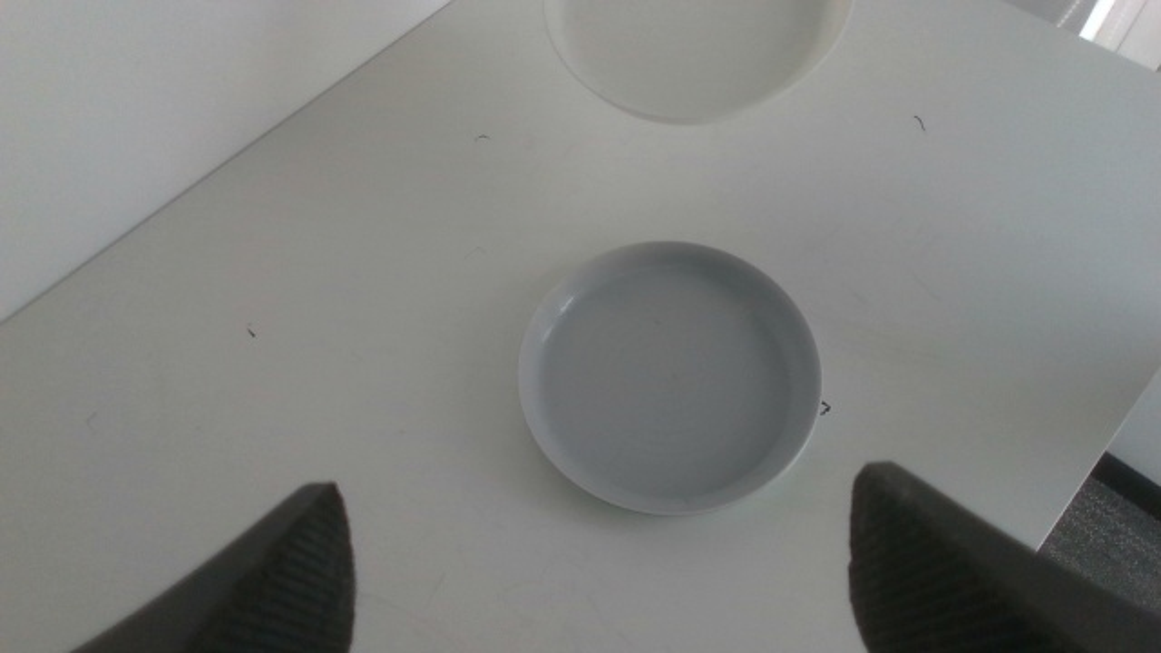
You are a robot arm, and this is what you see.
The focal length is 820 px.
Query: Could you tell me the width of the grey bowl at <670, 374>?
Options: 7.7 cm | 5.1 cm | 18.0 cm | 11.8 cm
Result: 18.0 cm
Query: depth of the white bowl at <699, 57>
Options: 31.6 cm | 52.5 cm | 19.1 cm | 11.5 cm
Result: 52.5 cm
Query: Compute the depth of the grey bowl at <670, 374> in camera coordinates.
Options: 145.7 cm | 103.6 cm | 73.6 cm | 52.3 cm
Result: 52.3 cm
